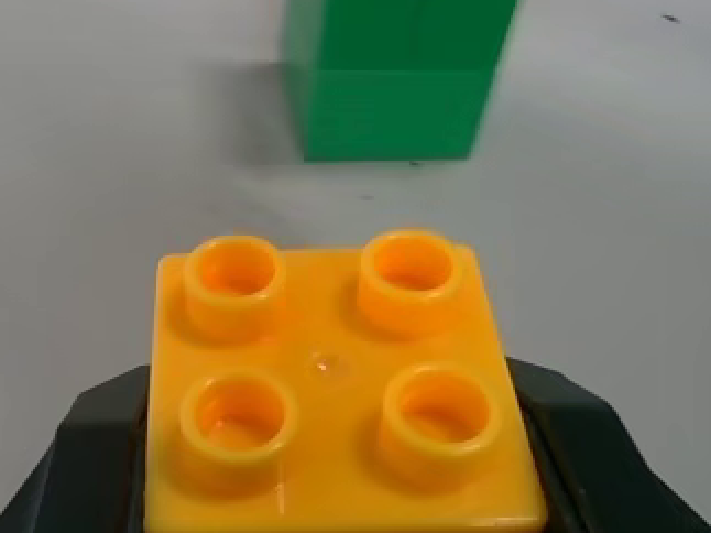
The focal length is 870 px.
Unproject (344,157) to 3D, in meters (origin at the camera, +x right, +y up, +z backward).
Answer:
(-0.002, 0.020, -0.166)

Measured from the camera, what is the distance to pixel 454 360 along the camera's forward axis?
0.262 ft

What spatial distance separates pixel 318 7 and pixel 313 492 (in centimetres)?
10.0

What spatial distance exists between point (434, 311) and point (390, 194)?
8.6 cm

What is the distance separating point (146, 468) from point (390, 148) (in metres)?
0.10

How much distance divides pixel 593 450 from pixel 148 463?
1.48 inches

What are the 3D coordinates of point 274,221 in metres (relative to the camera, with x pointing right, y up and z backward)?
(-0.015, 0.008, -0.156)

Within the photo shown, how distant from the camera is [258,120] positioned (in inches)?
6.89

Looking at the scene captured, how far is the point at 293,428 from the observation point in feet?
0.23

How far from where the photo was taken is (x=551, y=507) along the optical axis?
0.234 ft

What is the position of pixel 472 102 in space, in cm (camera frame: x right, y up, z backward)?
(2.0, 2.9, -16.2)

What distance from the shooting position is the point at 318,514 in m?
0.07

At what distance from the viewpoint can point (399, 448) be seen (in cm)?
6.9

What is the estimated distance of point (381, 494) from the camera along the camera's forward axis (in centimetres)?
6.9

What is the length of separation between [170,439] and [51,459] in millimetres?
11

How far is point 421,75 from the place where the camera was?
156mm

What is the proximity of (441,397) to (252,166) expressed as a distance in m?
0.10

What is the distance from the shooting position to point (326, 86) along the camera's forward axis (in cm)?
15.4
